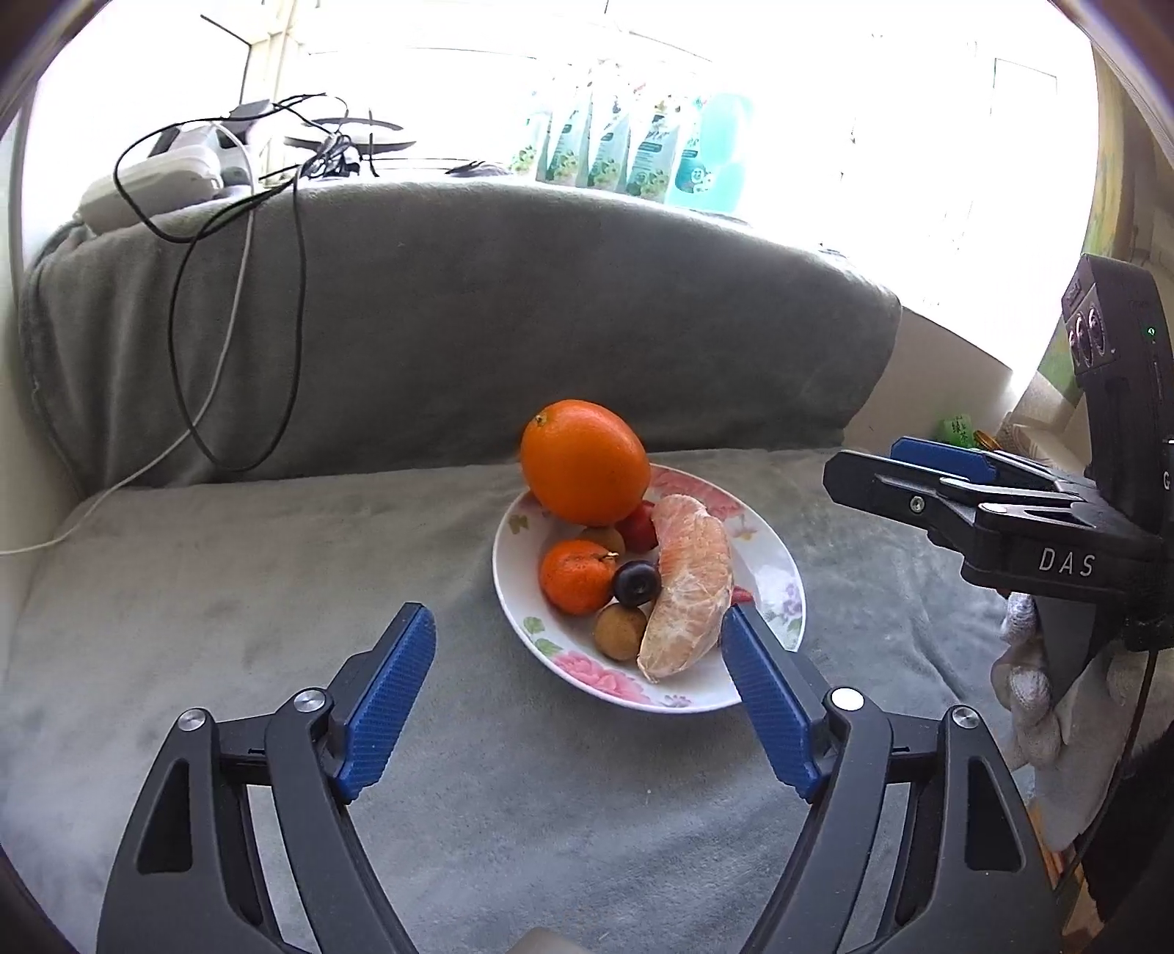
1. Say the depth of the orange at (585, 465). (in inches) Tell me briefly.
Maybe 8.8 inches.
2. Please check if the orange at (585, 465)'s width goes beyond 2 inches. Reply YES or NO.
YES
